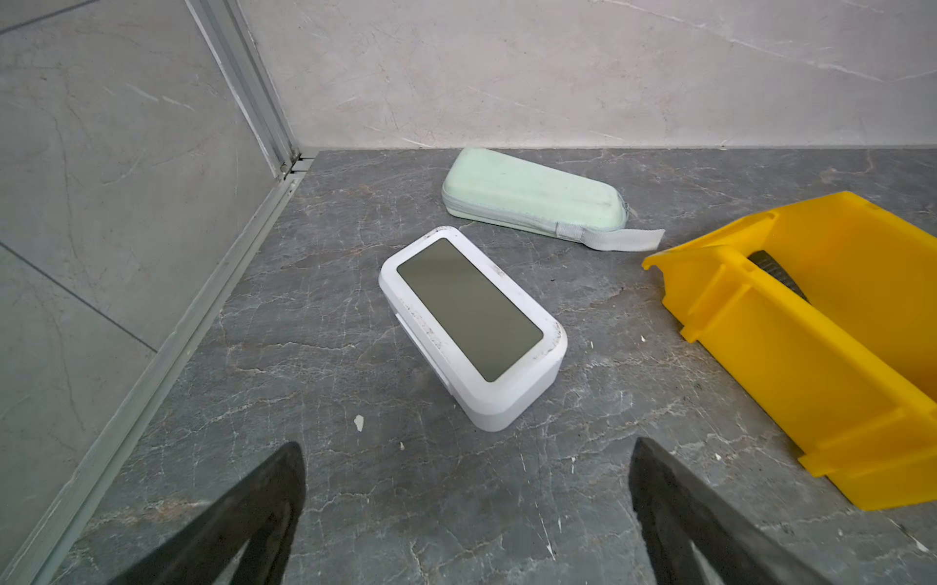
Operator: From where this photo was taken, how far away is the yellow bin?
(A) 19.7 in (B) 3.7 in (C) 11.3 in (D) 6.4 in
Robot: D
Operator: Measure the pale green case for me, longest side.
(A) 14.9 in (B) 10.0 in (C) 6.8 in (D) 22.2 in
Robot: C
